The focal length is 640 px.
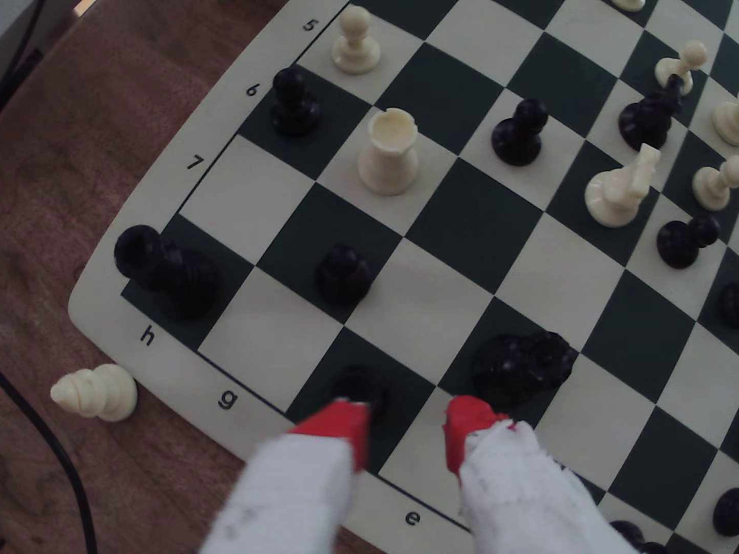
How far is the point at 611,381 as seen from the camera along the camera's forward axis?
0.688 ft

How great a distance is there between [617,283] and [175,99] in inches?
7.06

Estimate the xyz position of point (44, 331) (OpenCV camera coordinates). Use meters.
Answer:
(-0.124, 0.020, 0.211)

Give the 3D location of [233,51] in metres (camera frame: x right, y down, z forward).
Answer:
(-0.053, -0.089, 0.228)

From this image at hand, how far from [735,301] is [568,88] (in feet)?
0.350

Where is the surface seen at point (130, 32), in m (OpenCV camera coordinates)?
(-0.102, -0.104, 0.230)

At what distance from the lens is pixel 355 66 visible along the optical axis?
0.225 m

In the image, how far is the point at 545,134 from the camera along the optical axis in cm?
22.4

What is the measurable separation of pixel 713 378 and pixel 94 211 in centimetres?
24.6

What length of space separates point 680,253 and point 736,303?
0.106ft

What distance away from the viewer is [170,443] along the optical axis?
0.206 meters

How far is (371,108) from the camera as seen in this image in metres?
0.223

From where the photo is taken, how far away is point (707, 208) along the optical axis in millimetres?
220

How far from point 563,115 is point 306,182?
0.100m

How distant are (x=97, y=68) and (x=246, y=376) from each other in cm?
14.3

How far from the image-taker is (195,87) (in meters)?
0.226

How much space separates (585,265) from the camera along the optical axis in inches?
8.51

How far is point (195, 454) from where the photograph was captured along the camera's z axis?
20.6 centimetres
